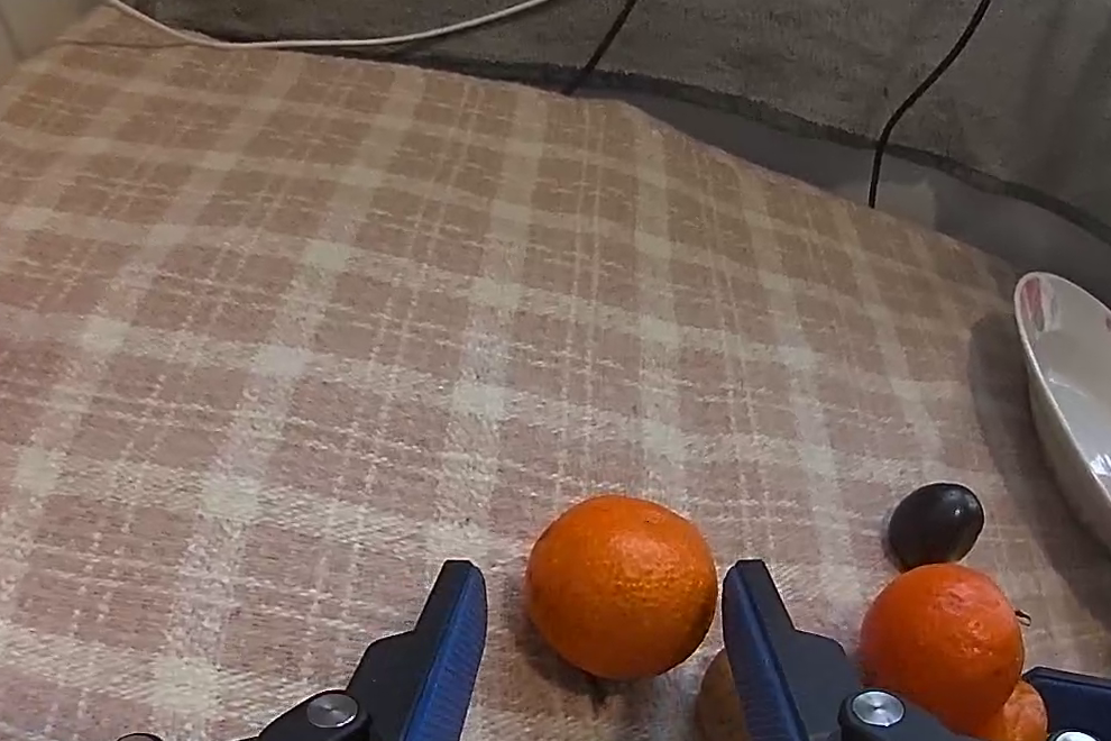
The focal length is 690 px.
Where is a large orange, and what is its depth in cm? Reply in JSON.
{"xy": [621, 578], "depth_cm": 11.4}
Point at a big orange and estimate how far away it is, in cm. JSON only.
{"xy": [939, 639], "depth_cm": 12.5}
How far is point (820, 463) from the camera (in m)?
0.191
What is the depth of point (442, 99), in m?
0.238
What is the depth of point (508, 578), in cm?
13.7
